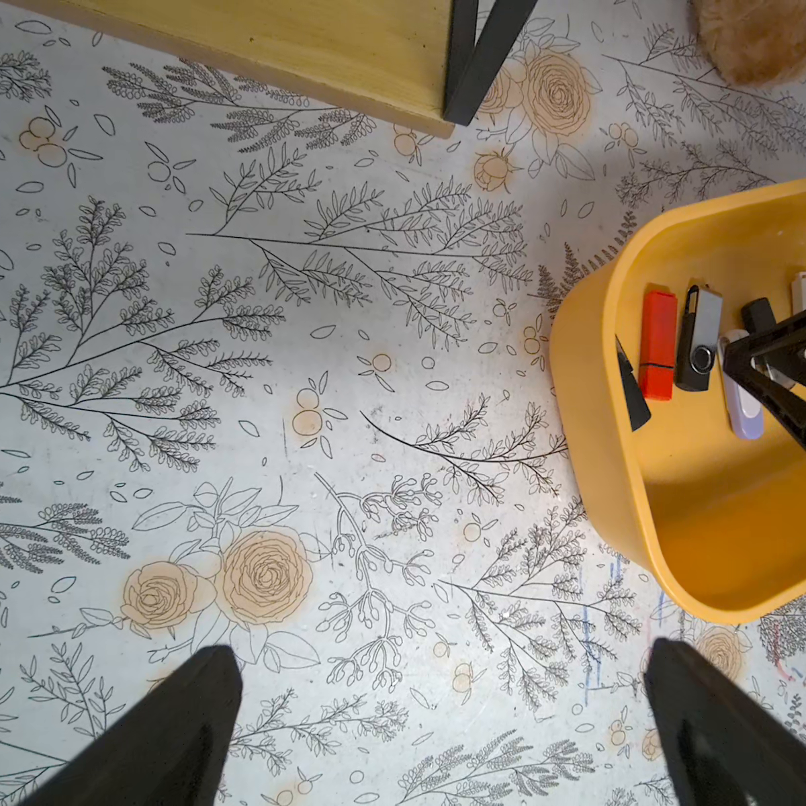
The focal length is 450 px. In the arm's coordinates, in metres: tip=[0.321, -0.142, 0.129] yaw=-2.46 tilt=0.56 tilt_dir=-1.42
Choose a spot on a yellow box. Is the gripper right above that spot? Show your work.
Yellow box: at (743, 524)
Going straight down, the gripper lands at: (354, 525)
Offset right in the picture ≈ 0.207 m
Offset up in the picture ≈ -0.010 m
Picture right, in the arm's axes = (cos(yaw), sin(yaw)) = (cos(-2.46), sin(-2.46)) = (-0.777, -0.630)
Picture up, in the arm's axes = (-sin(yaw), cos(yaw)) = (0.630, -0.777)
Move = offset right · picture right + offset up · picture up = 0.207 · (-0.777, -0.630) + (-0.010) · (0.630, -0.777) = (-0.167, -0.123) m
Target = tip + move = (0.321, -0.142) + (-0.167, -0.123) = (0.154, -0.265) m
Length of the move = √((-0.167)² + (-0.123)²) = 0.207 m
Lined up (within 0.02 m)? 0.207 ≥ 0.02, so no
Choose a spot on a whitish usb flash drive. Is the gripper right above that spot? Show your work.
Whitish usb flash drive: at (743, 407)
Going straight down, the gripper lands at: (354, 525)
Offset right in the picture ≈ 0.218 m
Offset up in the picture ≈ 0.050 m
Picture right, in the arm's axes = (cos(yaw), sin(yaw)) = (cos(-2.46), sin(-2.46)) = (-0.777, -0.630)
Picture up, in the arm's axes = (-sin(yaw), cos(yaw)) = (0.630, -0.777)
Move = offset right · picture right + offset up · picture up = 0.218 · (-0.777, -0.630) + 0.050 · (0.630, -0.777) = (-0.138, -0.176) m
Target = tip + move = (0.321, -0.142) + (-0.138, -0.176) = (0.183, -0.318) m
Length of the move = √((-0.138)² + (-0.176)²) = 0.224 m
Lined up (within 0.02 m)? 0.224 ≥ 0.02, so no
